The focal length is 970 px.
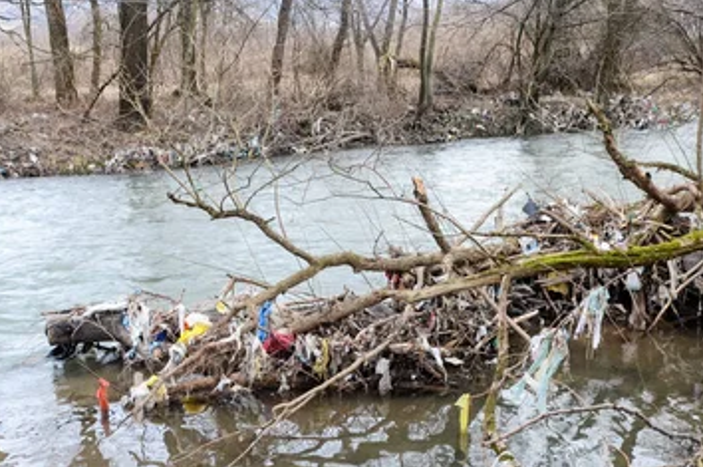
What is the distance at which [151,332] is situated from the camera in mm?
7341

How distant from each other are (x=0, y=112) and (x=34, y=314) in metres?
13.2

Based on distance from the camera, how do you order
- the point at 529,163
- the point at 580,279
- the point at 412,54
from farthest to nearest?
the point at 412,54 → the point at 529,163 → the point at 580,279

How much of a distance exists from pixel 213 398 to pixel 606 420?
2.69 metres

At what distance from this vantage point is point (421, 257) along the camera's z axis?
5774mm

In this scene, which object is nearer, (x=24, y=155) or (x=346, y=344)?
(x=346, y=344)

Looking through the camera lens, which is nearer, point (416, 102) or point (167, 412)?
point (167, 412)

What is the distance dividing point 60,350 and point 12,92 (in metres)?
15.6

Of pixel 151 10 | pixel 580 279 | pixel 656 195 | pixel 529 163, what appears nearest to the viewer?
pixel 656 195

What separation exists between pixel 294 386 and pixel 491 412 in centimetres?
250

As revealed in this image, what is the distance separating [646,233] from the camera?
6.47 meters

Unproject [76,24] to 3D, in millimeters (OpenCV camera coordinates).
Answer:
(-7437, -5657, 27573)

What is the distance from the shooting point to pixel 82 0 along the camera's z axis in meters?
3.35

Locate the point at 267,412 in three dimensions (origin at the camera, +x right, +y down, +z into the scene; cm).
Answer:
(-56, 120, 658)

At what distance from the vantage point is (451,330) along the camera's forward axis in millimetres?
6959

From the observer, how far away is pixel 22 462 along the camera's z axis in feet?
19.2

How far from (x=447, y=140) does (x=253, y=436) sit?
1654 centimetres

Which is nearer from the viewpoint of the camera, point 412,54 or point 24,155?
point 24,155

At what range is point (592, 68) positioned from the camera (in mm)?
23078

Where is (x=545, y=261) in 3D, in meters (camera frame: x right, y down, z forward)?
(1.01, 0.14, 4.99)

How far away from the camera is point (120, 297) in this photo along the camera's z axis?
30.6 feet

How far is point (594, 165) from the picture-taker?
1555cm

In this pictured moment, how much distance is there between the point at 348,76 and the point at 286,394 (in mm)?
17667
